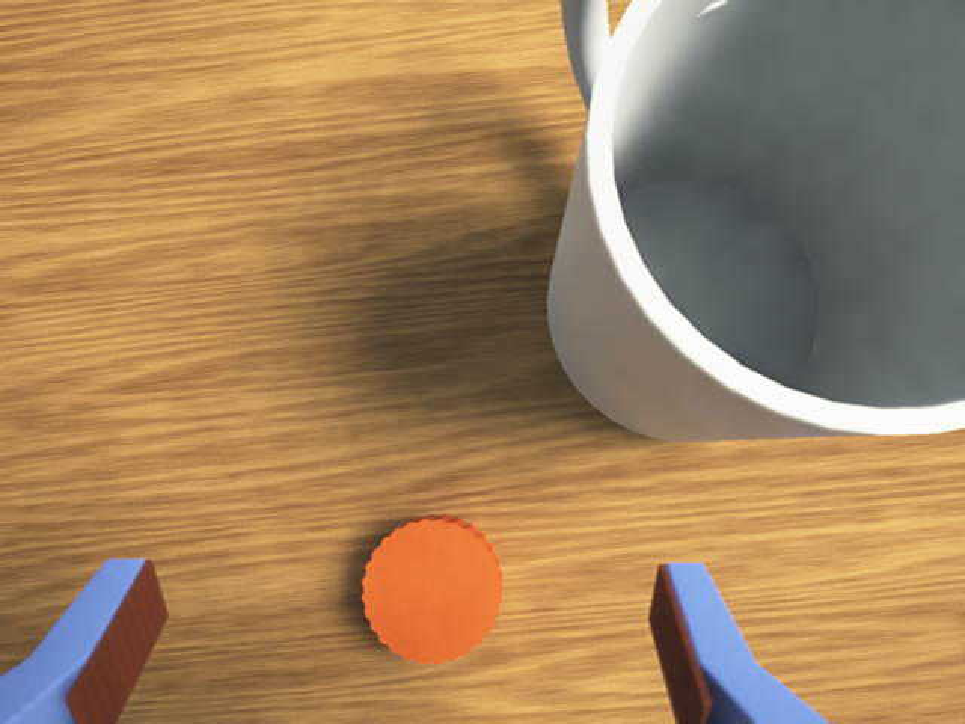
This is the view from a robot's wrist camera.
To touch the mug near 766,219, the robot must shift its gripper nine centimetres to the right, three centimetres up and ten centimetres forward.
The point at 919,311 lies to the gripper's right.
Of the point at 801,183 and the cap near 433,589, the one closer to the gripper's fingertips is the cap near 433,589.
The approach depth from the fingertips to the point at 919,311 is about four centimetres.
